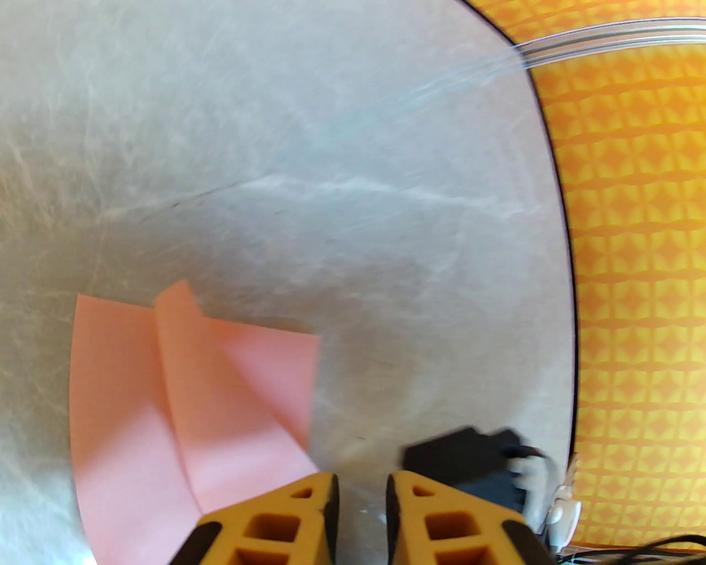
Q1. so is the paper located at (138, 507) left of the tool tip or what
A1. yes

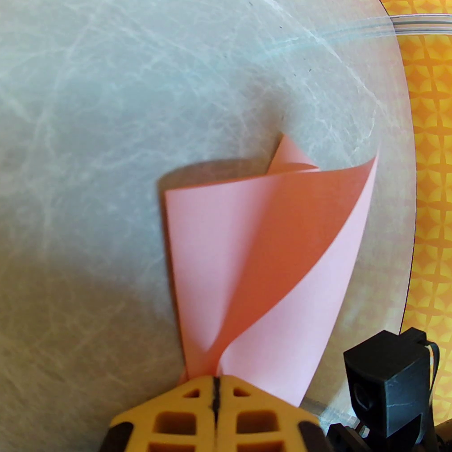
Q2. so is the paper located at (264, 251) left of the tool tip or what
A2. no

